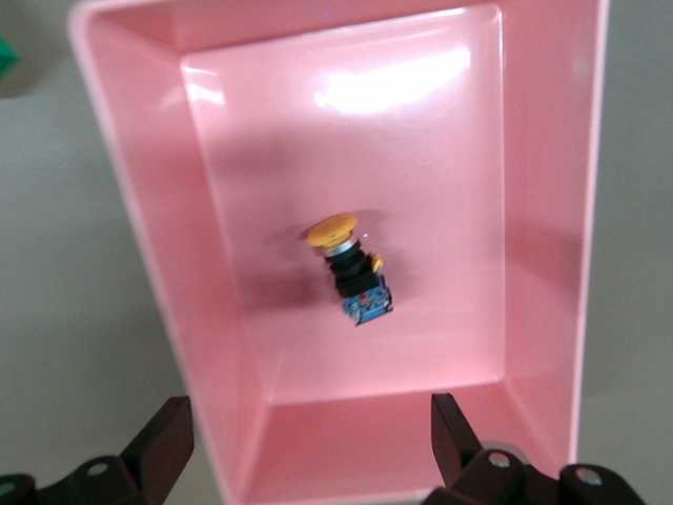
lateral gap from the fingertips to the pink plastic bin at (437,120): right: 82 millimeters
Own-frame vertical end effector shift toward the pink plastic bin at (437,120): up
camera range to the pink plastic bin at (437,120): 288 millimeters
